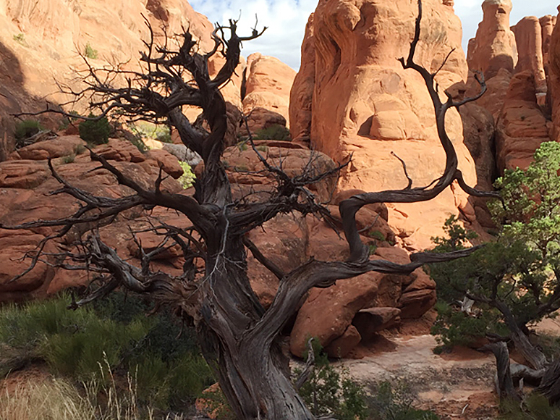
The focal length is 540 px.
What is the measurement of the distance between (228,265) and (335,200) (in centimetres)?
1329

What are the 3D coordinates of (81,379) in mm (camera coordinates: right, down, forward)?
(-2713, 2307, 7197)

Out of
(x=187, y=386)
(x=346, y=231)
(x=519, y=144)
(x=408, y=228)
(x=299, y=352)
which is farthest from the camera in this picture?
(x=519, y=144)

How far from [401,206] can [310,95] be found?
10155 millimetres

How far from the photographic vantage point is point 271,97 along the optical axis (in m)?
41.6

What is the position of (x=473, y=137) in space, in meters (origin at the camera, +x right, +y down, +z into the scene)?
(10.03, -3.72, 28.51)

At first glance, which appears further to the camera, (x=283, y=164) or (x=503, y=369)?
(x=283, y=164)

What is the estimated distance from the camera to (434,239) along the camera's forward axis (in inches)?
646

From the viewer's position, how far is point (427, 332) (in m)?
14.3

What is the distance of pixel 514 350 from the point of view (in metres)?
12.3

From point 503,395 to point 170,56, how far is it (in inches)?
307

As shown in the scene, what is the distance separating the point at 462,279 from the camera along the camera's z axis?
12.9 metres

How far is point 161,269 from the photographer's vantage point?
10.9 m

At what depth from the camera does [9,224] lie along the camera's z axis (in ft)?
34.5

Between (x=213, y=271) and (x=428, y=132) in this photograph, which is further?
(x=428, y=132)

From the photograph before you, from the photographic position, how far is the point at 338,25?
81.6ft

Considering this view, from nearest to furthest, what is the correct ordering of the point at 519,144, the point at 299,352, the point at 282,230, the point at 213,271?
1. the point at 213,271
2. the point at 299,352
3. the point at 282,230
4. the point at 519,144

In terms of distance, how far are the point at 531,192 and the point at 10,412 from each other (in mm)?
19461

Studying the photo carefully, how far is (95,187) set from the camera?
469 inches

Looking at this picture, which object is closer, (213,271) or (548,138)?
(213,271)

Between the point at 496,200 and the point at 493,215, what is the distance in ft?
4.03

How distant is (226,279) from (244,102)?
120ft

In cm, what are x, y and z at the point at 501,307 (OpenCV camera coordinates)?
(431, 191, 1063)
